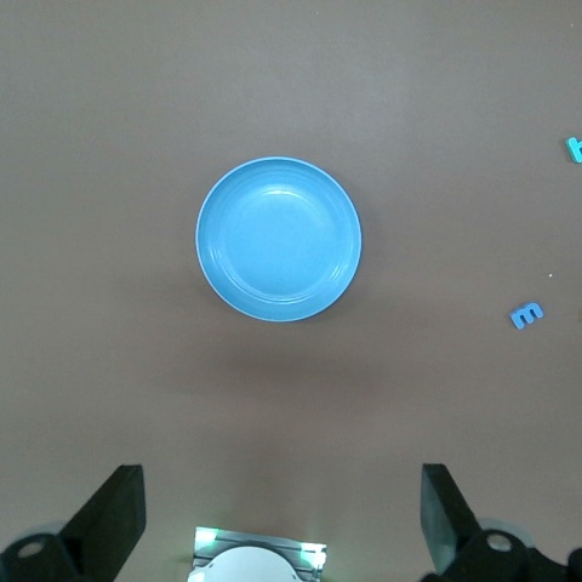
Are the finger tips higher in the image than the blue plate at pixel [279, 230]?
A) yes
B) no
B
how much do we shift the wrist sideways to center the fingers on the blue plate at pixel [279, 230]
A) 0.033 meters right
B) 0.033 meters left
B
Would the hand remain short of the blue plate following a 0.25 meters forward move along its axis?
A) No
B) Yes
B
